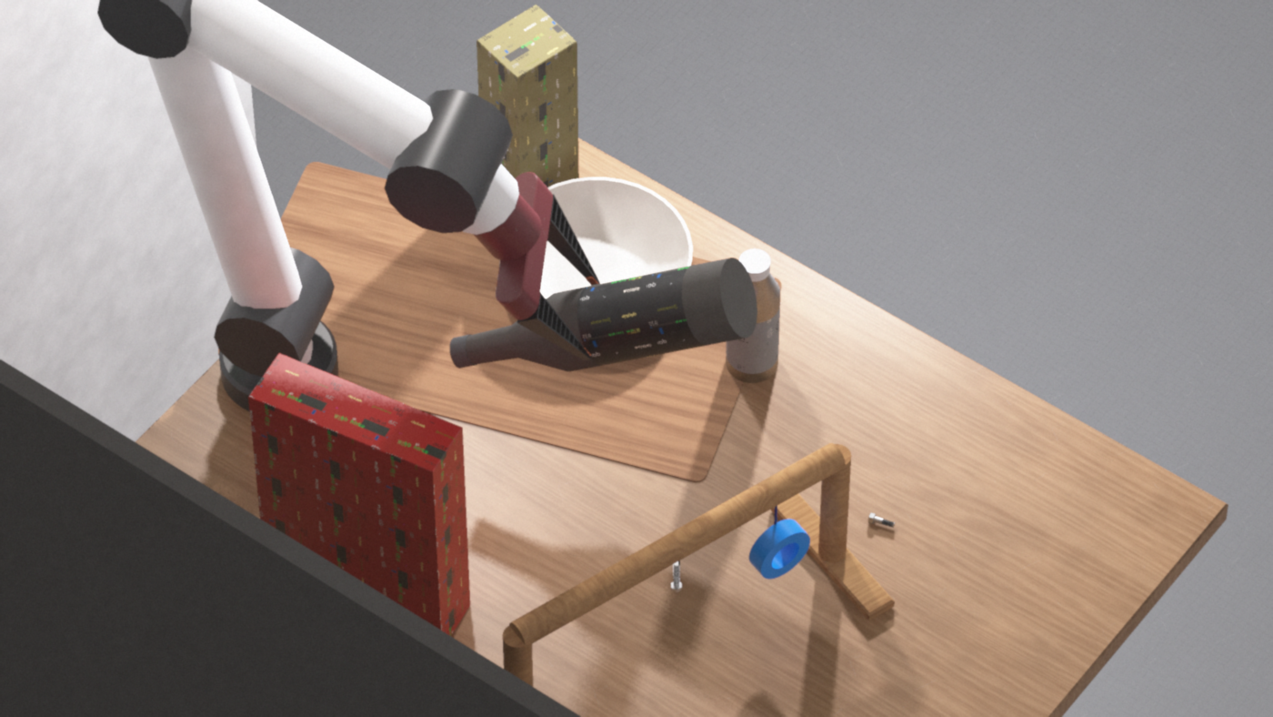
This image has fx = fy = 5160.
The bolt seen at 676,583 has a depth from the camera of 4.80 meters.
In this image, the depth of pixel 635,176 is roughly 5.24 meters.
The estimated distance from the bolt seen at 676,583 to the bottle seen at 630,318 is 0.25 meters.
The camera sees the bottle seen at 630,318 at a depth of 4.80 meters.
